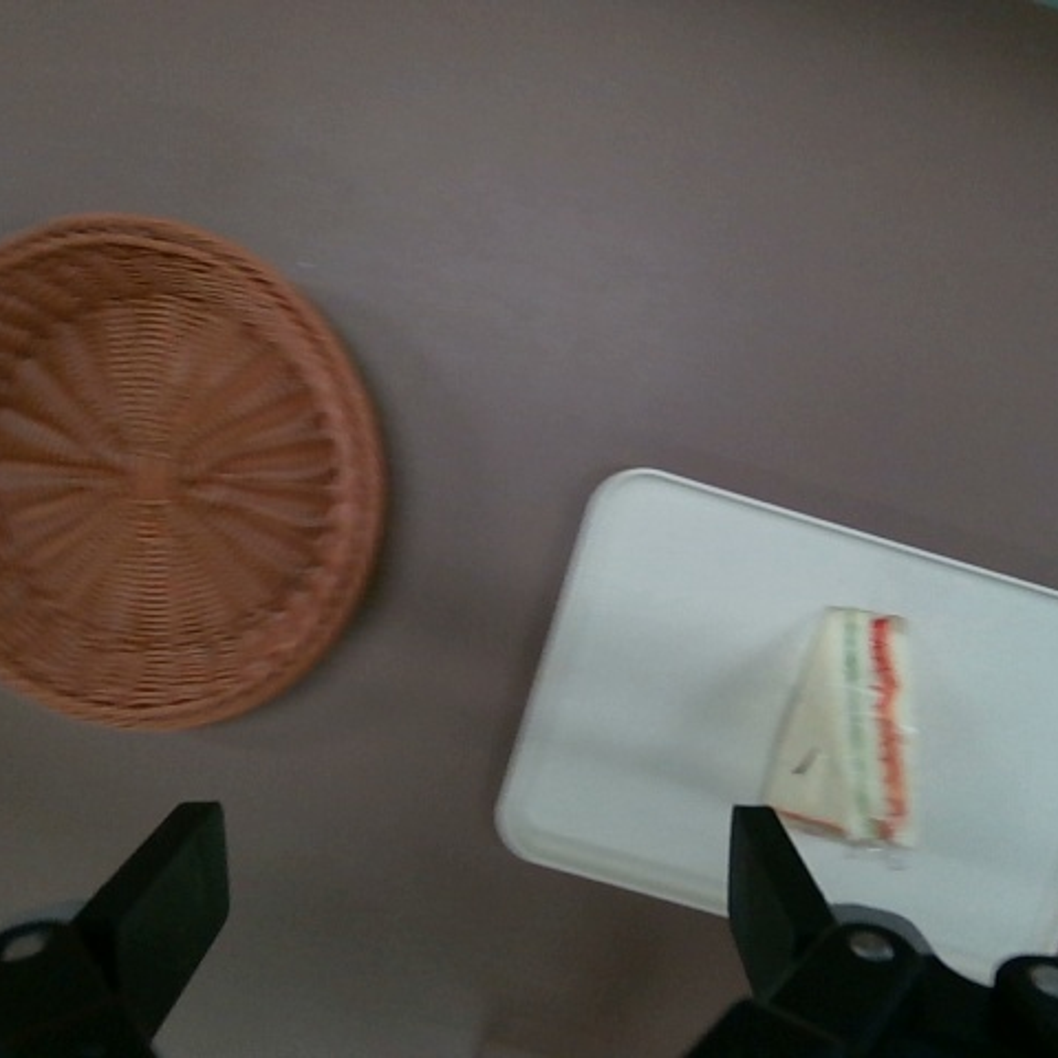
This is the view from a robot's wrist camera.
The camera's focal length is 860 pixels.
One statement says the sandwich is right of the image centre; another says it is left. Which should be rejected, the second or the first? the second
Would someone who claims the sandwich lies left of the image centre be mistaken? yes
